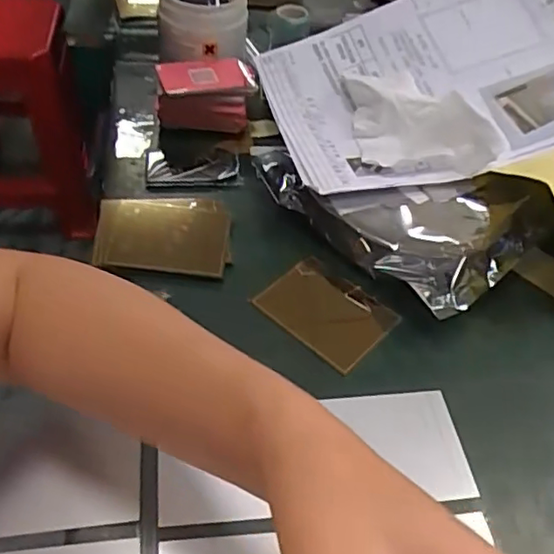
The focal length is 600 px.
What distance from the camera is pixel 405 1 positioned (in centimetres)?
61.3

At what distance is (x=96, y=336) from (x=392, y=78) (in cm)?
42.0

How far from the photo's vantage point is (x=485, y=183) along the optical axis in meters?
0.536

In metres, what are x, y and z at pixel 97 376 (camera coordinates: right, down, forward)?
(-0.088, 0.049, 0.295)

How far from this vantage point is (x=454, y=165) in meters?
0.534

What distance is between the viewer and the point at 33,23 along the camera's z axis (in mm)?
1316

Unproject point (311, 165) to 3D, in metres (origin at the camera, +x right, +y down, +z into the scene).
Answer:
(0.031, -0.100, 0.541)

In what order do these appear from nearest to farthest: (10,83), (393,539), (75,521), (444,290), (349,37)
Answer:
1. (393,539)
2. (75,521)
3. (444,290)
4. (349,37)
5. (10,83)

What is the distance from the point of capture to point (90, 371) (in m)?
0.297

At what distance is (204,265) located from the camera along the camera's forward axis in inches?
19.65

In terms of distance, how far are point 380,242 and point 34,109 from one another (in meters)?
1.096

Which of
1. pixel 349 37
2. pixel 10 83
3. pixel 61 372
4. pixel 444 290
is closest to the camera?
pixel 61 372

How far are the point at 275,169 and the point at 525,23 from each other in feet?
0.921

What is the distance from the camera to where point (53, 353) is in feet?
1.013

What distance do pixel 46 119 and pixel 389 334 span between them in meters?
1.107

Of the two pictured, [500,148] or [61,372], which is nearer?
[61,372]

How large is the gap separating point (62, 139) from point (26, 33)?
24.3cm

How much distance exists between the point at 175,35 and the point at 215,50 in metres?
0.046

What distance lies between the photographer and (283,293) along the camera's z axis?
0.581m

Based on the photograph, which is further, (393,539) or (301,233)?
(301,233)

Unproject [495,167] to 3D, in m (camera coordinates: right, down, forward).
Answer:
(0.189, -0.094, 0.526)

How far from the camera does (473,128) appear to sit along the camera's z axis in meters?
0.520

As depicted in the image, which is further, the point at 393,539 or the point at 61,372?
the point at 61,372
